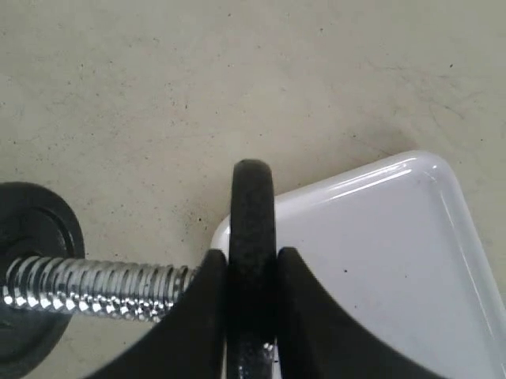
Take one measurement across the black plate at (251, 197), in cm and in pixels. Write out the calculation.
Real size ≈ 1.2 cm
Edge pixels: (227, 268), (274, 269)
Apparent size = √((274 - 227)² + (269 - 268)²) = 47 px
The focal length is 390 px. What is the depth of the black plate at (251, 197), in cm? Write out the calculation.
Depth = focal length × real size / apparent size = 390 × 1.2 / 47 = 10.0 cm
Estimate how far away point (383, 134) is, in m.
0.31
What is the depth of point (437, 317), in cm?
29.8
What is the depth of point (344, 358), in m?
0.06
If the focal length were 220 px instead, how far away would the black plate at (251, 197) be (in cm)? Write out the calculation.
Depth = focal length × real size / apparent size = 220 × 1.2 / 47 = 5.6 cm
